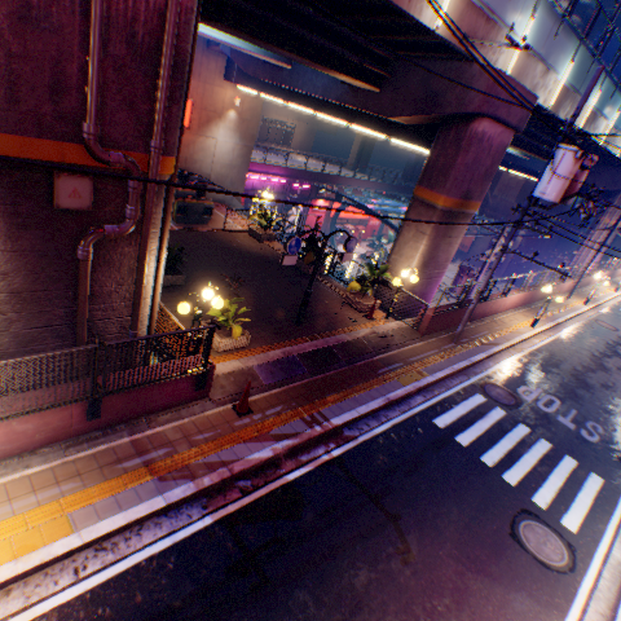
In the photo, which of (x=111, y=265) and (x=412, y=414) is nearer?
(x=111, y=265)

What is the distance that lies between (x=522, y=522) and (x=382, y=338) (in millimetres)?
7058

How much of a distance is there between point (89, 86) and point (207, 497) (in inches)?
284

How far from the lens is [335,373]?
40.9ft

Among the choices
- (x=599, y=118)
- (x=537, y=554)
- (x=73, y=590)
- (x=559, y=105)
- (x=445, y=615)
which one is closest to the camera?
(x=73, y=590)

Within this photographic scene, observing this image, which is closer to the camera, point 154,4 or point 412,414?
point 154,4

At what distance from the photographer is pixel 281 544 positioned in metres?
7.39

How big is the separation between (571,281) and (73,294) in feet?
106

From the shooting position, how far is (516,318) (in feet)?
72.9

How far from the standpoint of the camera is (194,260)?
16198mm

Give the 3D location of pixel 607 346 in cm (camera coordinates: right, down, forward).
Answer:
(1636, 201, 2339)

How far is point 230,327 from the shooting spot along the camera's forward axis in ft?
38.7

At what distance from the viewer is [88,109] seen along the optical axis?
6.30 meters

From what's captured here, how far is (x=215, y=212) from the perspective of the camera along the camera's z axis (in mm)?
22563

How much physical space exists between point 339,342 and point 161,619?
9145 millimetres

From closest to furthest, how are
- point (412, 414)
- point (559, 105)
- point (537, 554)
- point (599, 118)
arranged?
point (537, 554), point (412, 414), point (559, 105), point (599, 118)

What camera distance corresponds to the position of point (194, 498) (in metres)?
7.62

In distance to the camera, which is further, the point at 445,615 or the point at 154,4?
the point at 445,615

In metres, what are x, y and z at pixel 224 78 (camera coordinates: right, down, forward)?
(-5.27, -14.07, 25.29)

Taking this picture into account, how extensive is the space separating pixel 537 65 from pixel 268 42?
10.9 metres

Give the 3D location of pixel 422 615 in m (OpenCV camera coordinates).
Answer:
(1.90, 5.22, 7.04)

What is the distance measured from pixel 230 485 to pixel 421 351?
951 cm

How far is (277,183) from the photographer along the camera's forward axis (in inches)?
1483
